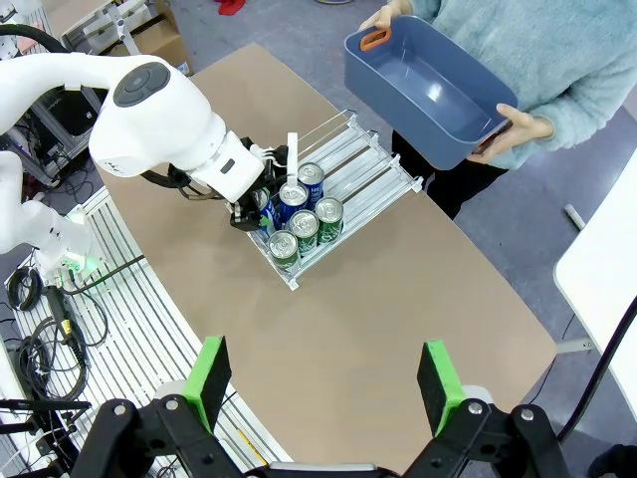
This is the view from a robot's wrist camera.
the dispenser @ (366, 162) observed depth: 82.0 centimetres
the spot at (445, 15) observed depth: 57.9 centimetres
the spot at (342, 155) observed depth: 82.5 centimetres
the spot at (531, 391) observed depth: 147.1 centimetres
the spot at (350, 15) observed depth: 218.2 centimetres
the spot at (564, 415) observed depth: 141.9 centimetres
